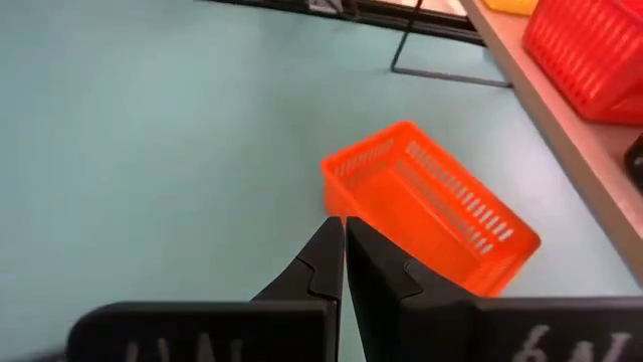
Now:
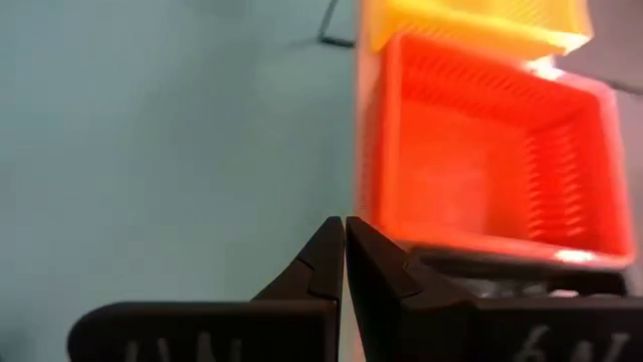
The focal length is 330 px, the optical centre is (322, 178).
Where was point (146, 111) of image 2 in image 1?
[266, 117]
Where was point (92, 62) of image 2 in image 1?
[215, 83]
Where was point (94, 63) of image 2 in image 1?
[217, 84]
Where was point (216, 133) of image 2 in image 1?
[334, 134]
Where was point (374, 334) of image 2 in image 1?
on the gripper
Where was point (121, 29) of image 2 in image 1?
[237, 61]
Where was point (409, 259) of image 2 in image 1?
on the gripper
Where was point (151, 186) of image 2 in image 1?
[281, 179]
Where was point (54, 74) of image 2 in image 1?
[184, 92]
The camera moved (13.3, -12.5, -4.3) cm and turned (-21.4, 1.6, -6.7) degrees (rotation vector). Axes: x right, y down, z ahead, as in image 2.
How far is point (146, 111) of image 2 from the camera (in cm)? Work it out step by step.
Match in image 1: (266, 117)
Lens distortion: small
Without the rotation = (266, 117) rotated by (21.4, -1.6, 6.7) degrees = (263, -36)
Shift in y = -36 − 111 = -147 px
Pixels from centre = -36 − 178 = -214 px
Depth = (focal length × move down − pixels from centre × move ahead) / shift = (330 × (-12.5) − (-214) × (-4.3)) / (-147) = (-4125 − 920.2) / (-147) = -5045.2 / (-147) = 34.3 cm
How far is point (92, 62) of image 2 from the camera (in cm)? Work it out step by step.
Match in image 1: (215, 83)
Lens distortion: small
Without the rotation = (215, 83) rotated by (21.4, -1.6, 6.7) degrees = (203, -94)
Shift in y = -94 − 62 = -156 px
Pixels from centre = -94 − 178 = -272 px
Depth = (focal length × move down − pixels from centre × move ahead) / shift = (330 × (-12.5) − (-272) × (-4.3)) / (-156) = (-4125 − 1169.6) / (-156) = -5294.6 / (-156) = 33.9 cm
